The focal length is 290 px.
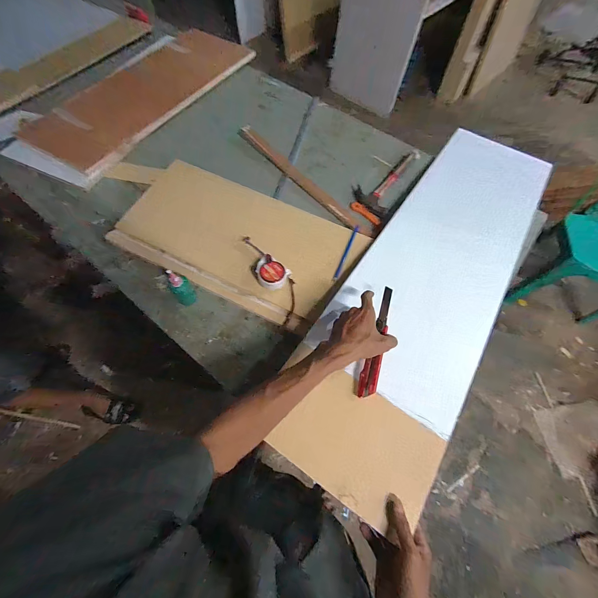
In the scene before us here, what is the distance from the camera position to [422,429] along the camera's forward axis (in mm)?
477

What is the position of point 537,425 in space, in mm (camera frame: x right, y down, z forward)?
(1010, 536, 1208)

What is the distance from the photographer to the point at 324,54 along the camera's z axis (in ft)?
6.787

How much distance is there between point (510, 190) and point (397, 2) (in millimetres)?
1707

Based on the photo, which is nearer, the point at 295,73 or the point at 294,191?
the point at 294,191

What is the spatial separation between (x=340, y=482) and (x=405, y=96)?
2.545 metres

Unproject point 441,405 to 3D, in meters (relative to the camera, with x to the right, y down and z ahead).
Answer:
(0.256, 0.192, 0.512)

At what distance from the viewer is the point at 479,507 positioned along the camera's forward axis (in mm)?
1121

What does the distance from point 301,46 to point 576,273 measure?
2.312 meters

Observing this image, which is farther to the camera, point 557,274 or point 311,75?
point 311,75

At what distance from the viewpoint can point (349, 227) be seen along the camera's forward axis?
0.712 metres

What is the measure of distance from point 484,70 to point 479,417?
7.693 ft

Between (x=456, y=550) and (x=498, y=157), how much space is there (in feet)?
4.416

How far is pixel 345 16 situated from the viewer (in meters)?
1.853

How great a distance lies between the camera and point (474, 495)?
113.6 cm

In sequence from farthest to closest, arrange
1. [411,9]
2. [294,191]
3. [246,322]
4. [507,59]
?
1. [507,59]
2. [411,9]
3. [294,191]
4. [246,322]

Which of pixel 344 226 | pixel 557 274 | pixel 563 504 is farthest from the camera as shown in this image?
pixel 557 274

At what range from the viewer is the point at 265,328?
2.014 ft

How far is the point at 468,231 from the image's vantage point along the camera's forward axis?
0.706 meters

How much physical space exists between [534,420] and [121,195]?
1.736 m

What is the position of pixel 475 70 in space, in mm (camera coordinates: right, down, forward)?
(1260, -1627, 2033)

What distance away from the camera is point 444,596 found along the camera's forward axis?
100.2 cm

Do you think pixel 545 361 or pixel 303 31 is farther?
pixel 303 31
